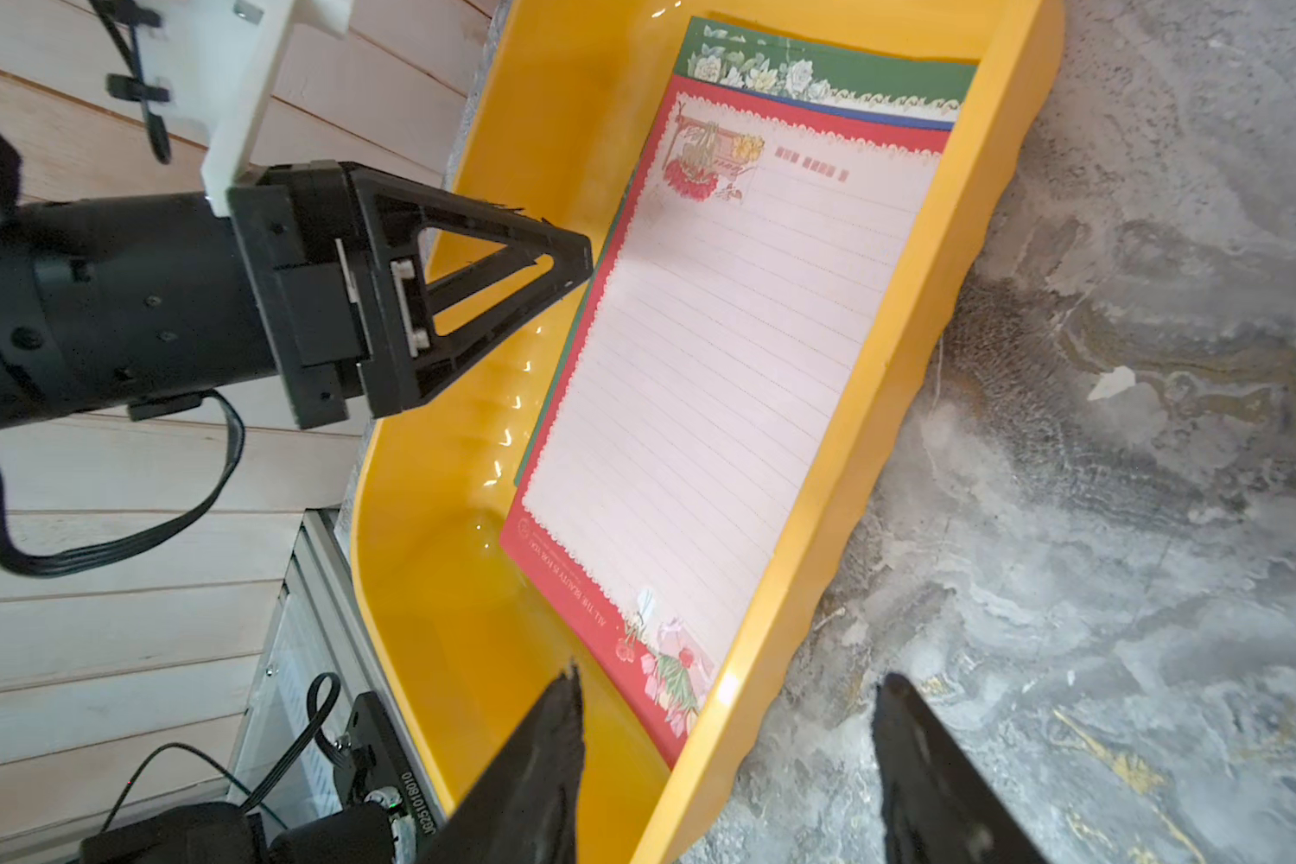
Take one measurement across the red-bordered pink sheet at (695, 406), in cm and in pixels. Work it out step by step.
True size ≈ 27.1 cm
Edge pixels: (598, 659), (834, 47)
Size in pixels = sqrt((834 - 598)^2 + (659 - 47)^2) = 656 px
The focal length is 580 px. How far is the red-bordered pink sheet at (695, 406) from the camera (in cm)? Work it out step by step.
Distance from the camera = focal length * true size / size in pixels = 580 * 27.1 / 656 = 24.0 cm
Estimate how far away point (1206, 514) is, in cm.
15.0
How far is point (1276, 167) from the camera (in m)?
0.151
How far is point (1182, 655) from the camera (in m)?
0.149
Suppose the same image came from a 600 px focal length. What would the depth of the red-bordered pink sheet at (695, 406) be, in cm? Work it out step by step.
Distance from the camera = focal length * true size / size in pixels = 600 * 27.1 / 656 = 24.8 cm
